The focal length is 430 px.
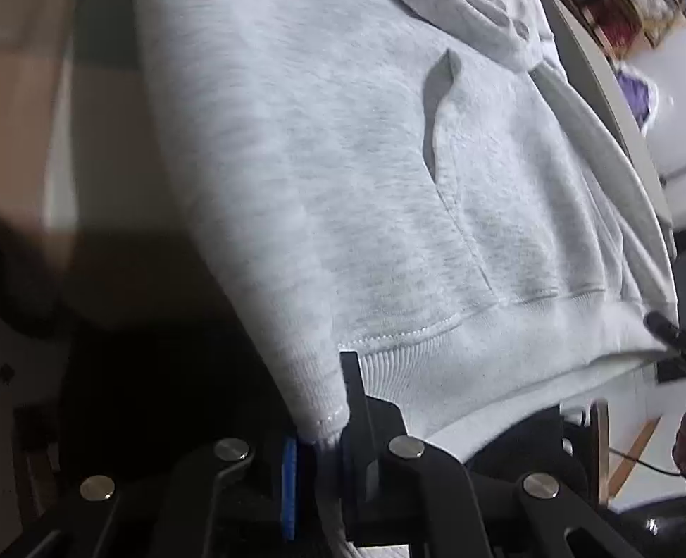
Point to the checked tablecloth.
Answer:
(35, 10)

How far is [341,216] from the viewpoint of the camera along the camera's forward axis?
0.150 m

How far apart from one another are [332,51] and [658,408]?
2.436 meters

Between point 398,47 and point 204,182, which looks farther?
point 398,47

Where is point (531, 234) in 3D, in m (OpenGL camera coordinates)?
(0.106, 0.024, -0.229)

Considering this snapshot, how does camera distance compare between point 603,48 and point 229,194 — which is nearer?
point 229,194

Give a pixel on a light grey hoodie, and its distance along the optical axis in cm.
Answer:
(352, 115), 17.2 cm

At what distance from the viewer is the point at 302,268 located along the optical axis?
0.104 m

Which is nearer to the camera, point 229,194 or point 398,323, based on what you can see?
point 229,194

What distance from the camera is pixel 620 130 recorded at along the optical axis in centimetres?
43.6

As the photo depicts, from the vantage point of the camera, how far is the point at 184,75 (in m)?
0.103

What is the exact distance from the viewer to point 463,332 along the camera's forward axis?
0.173 metres

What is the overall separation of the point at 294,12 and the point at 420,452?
175 millimetres

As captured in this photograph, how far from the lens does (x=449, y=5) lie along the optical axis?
23.0cm

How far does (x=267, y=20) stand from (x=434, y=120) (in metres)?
0.095

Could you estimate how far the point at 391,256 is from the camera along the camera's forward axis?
16.0 cm

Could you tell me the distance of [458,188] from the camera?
0.665 feet

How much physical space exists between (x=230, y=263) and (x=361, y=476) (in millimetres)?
54

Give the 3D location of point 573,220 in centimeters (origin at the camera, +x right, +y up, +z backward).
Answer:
(15.3, 3.7, -26.0)
